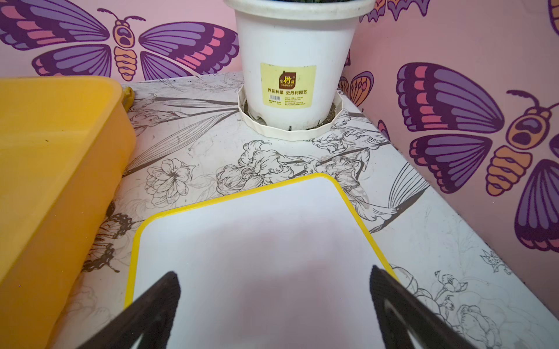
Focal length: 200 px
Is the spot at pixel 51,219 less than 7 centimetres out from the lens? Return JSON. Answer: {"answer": false}
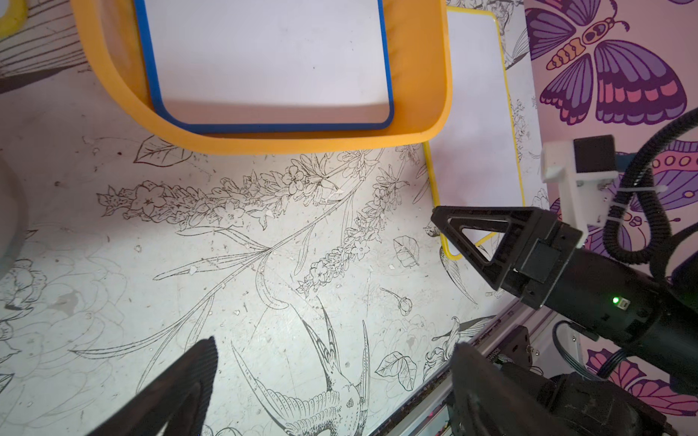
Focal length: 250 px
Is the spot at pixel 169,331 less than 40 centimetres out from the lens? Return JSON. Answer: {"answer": true}
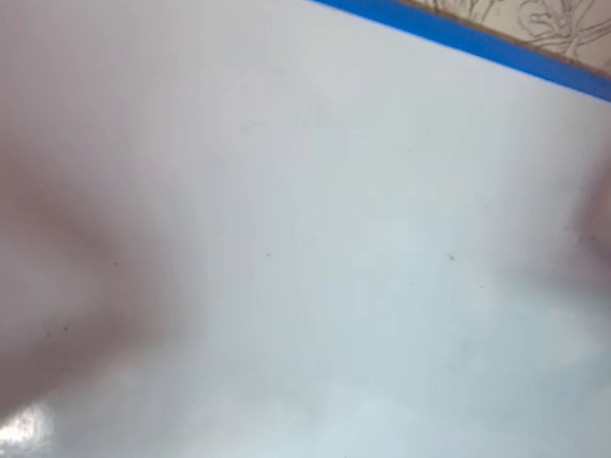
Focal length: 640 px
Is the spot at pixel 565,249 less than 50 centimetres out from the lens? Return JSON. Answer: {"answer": true}
